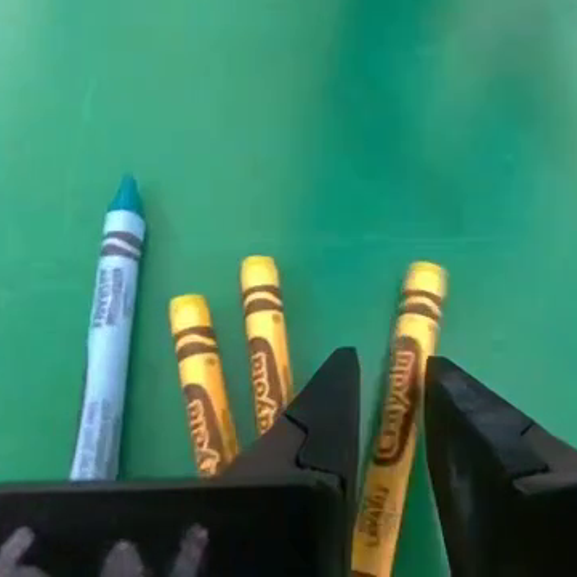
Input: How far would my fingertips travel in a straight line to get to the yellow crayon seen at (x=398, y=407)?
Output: 0.8 cm
